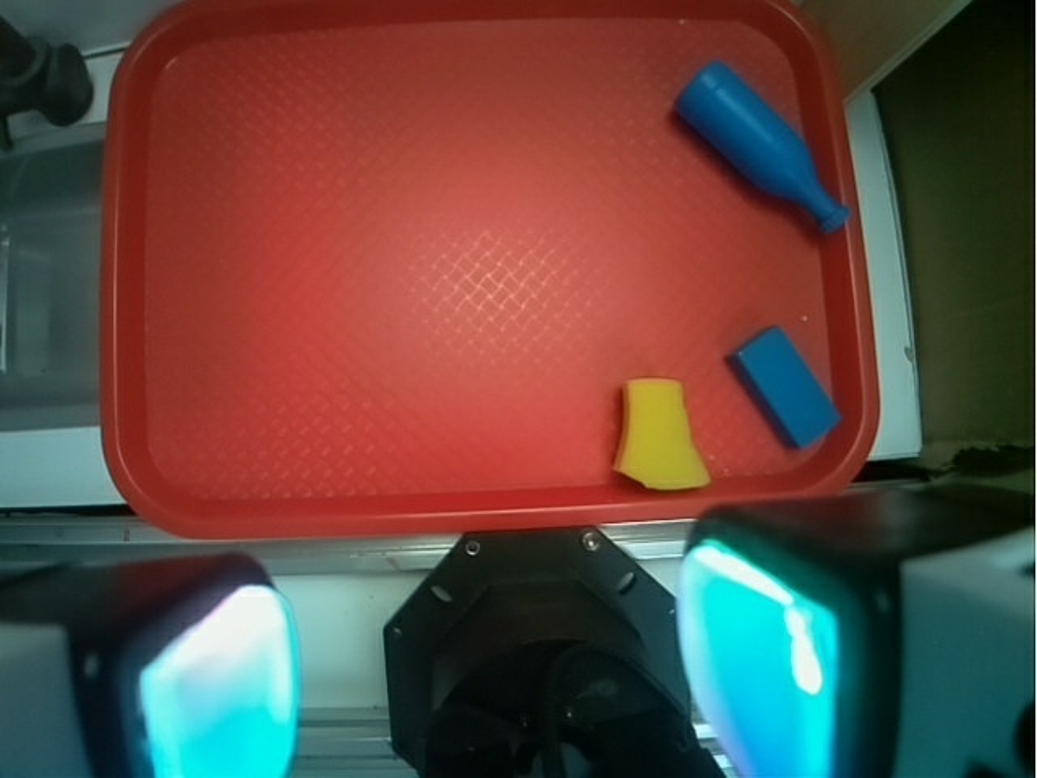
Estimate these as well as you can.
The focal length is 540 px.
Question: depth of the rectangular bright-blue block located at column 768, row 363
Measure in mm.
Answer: Approximately 282 millimetres.

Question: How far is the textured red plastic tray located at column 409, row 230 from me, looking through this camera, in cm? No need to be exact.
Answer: Approximately 29 centimetres.

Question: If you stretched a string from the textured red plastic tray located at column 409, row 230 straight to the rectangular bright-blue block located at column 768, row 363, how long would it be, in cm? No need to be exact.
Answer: Approximately 21 centimetres.

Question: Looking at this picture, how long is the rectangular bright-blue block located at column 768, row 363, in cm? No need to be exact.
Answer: My estimate is 6 centimetres.

